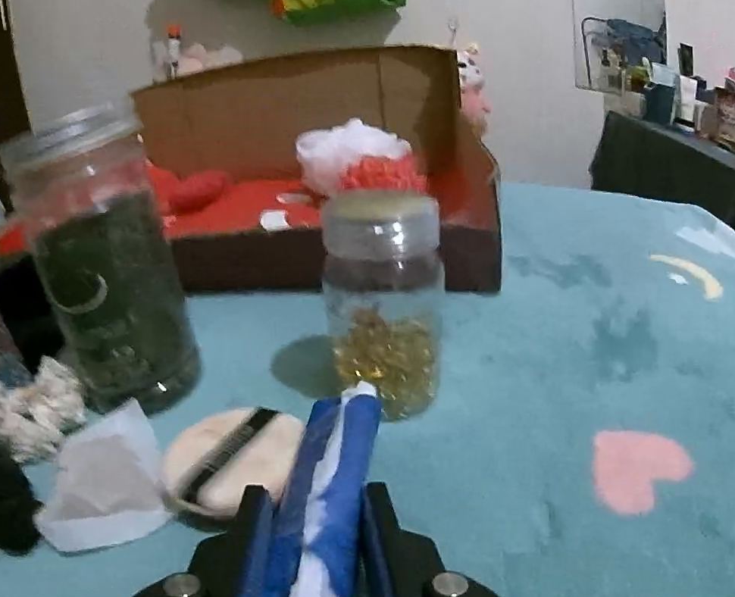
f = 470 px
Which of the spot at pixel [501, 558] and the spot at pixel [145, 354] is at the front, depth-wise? the spot at pixel [501, 558]
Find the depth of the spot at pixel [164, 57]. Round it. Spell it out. forty-six inches
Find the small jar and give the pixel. [384, 310]
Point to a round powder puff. [229, 452]
